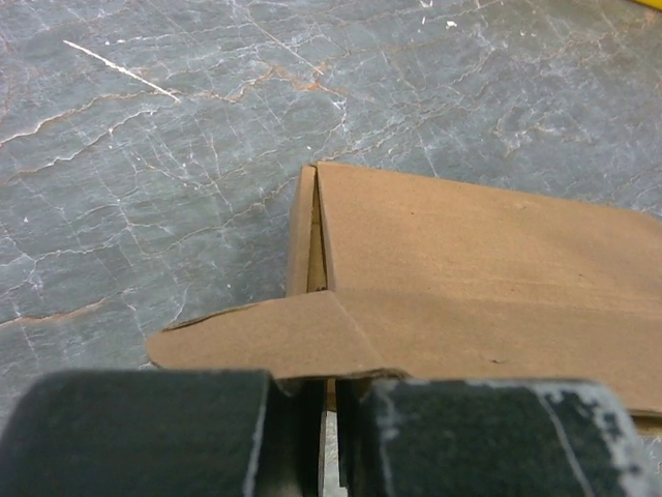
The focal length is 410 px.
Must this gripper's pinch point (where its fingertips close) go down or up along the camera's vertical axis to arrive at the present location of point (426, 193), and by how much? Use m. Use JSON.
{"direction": "up", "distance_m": 0.043}

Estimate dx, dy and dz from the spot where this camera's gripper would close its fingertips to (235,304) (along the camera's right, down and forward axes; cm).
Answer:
(-4.6, 0.7, 4.3)

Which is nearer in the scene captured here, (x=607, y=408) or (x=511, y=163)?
(x=607, y=408)

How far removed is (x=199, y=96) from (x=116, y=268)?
4.20 inches

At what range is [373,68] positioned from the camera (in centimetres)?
26.8

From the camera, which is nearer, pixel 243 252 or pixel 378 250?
pixel 378 250

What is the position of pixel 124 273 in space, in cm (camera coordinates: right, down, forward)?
(-9.7, 1.1, 18.5)

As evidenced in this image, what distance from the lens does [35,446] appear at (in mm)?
30

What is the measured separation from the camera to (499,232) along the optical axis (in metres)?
0.148

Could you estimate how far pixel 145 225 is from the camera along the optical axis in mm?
195

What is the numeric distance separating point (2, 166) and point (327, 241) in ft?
0.559

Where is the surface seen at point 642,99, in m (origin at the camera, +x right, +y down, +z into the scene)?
(0.252, -0.123, 0.331)

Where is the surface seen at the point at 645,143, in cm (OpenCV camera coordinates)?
(24.0, -8.2, 31.2)

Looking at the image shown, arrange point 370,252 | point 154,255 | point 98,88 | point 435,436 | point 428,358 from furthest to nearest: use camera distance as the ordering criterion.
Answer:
point 98,88, point 154,255, point 370,252, point 428,358, point 435,436

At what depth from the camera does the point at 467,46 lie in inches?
11.81

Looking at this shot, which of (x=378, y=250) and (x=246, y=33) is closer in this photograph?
(x=378, y=250)

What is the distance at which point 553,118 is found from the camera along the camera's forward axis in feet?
0.968

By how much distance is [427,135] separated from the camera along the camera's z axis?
25.9cm

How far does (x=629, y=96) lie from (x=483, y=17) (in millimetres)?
137

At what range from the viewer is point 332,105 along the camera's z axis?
0.815 ft

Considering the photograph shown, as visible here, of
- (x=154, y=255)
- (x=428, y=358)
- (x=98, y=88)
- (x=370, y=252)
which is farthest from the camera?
(x=98, y=88)

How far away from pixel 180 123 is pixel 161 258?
0.077 meters

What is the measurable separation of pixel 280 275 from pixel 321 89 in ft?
0.405

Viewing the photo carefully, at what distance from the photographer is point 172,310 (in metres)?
0.184

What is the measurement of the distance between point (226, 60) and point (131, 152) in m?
0.082

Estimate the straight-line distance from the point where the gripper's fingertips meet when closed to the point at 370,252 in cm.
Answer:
3.7

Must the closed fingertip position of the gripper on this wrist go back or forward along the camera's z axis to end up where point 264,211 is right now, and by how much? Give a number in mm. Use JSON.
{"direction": "forward", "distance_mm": 63}
